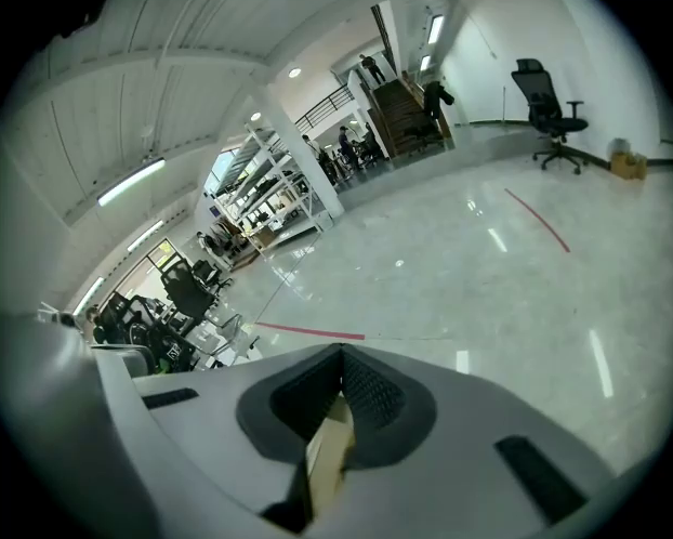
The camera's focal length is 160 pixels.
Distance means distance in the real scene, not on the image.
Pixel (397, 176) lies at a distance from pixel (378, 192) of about 0.39 m.
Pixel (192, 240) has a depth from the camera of 4.42 m.
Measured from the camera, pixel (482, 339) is 0.47 m away.
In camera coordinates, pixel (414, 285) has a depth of 0.85 m.
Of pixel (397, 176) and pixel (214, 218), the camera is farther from pixel (214, 218).
